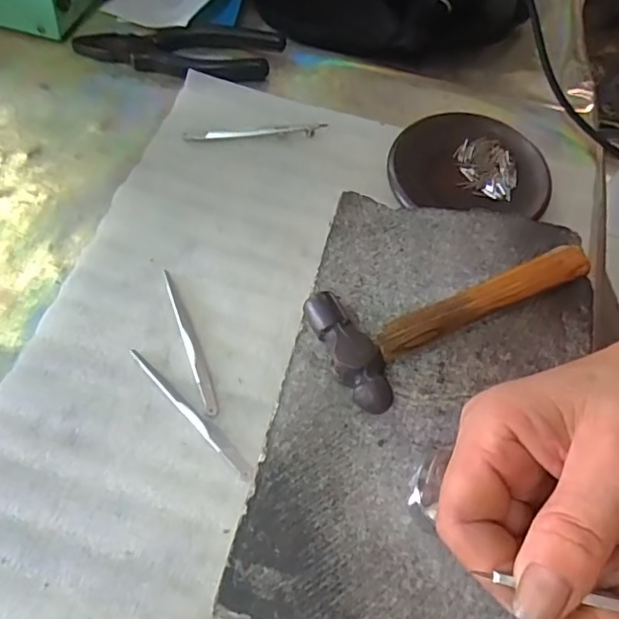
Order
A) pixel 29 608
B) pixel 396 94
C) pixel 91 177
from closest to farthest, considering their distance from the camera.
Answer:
pixel 29 608, pixel 91 177, pixel 396 94

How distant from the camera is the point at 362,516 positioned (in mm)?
248

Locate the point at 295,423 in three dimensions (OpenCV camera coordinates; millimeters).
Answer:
(-7, 54, 265)

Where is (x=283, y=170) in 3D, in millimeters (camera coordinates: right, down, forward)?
(-19, -102, 414)

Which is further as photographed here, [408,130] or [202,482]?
[408,130]

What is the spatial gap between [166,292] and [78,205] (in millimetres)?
99

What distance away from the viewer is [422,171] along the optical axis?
411mm

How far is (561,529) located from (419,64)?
419 millimetres

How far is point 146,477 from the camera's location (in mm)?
303

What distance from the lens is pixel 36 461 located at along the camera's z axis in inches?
11.94

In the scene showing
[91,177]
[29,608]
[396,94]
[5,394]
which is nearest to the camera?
[29,608]

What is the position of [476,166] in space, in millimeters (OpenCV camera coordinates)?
(124, -106, 420)

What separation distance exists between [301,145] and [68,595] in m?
0.324

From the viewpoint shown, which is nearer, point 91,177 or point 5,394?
point 5,394

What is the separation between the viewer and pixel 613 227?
103.5 centimetres

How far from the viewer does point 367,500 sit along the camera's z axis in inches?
9.89

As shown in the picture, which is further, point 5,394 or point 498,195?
point 498,195

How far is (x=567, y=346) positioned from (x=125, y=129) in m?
0.345

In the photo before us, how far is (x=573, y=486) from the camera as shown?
0.584ft

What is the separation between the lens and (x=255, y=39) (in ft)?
1.537

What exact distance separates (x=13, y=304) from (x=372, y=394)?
23.9 cm

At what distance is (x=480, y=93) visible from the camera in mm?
477

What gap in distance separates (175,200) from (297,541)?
0.245 m
